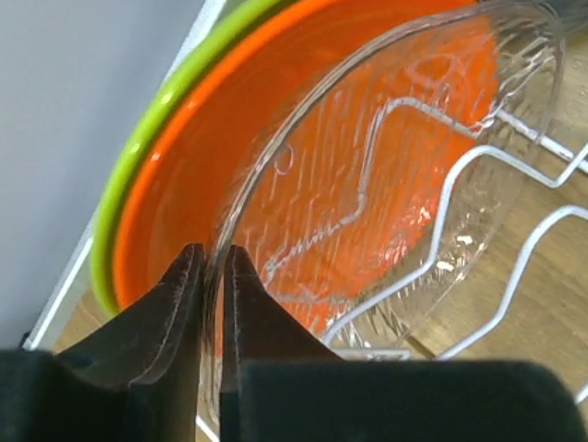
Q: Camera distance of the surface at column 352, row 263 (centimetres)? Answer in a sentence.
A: Measured from the camera, the surface at column 352, row 263 is 21.2 centimetres away.
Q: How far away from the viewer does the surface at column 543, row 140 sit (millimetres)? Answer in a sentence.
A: The estimated depth of the surface at column 543, row 140 from the camera is 225 millimetres.
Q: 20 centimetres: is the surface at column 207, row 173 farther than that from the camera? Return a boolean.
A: False
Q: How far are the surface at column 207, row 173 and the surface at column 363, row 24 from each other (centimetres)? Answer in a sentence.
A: The distance of the surface at column 207, row 173 from the surface at column 363, row 24 is about 5.7 centimetres.
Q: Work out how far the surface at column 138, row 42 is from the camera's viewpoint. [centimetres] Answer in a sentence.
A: From the lens, the surface at column 138, row 42 is about 30.0 centimetres away.
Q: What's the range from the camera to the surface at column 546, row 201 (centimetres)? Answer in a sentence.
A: From the lens, the surface at column 546, row 201 is about 22.9 centimetres away.
